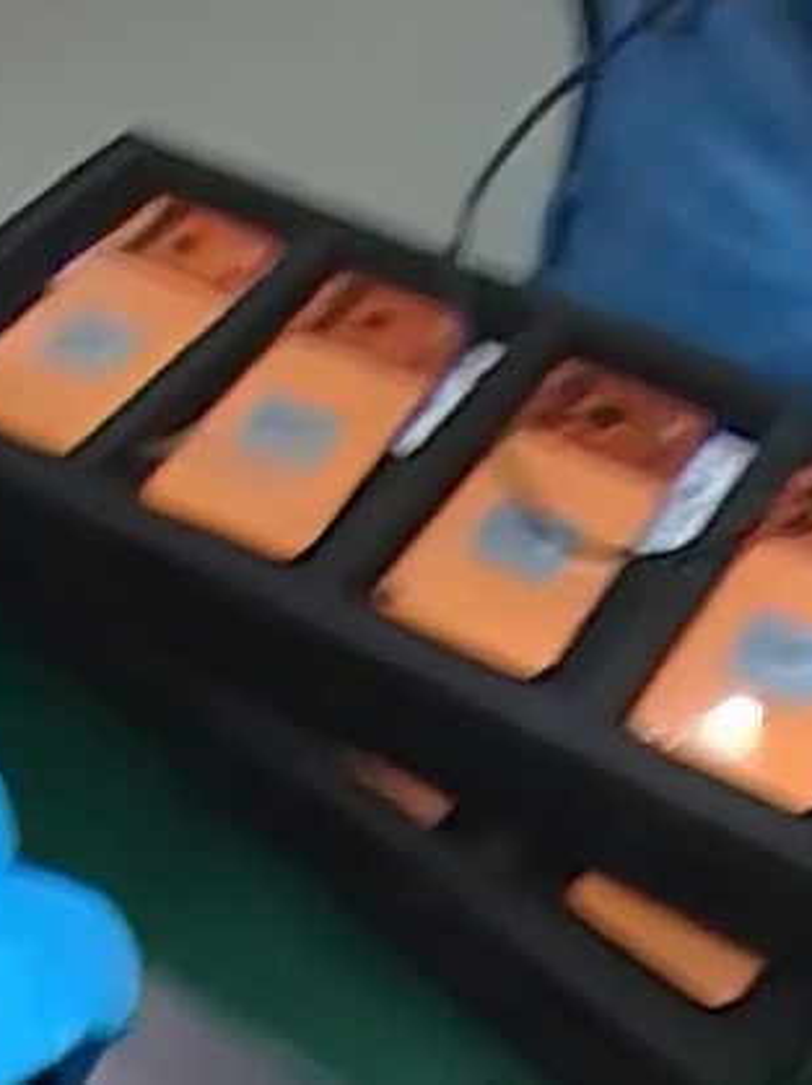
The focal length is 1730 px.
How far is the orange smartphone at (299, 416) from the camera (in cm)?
73.4
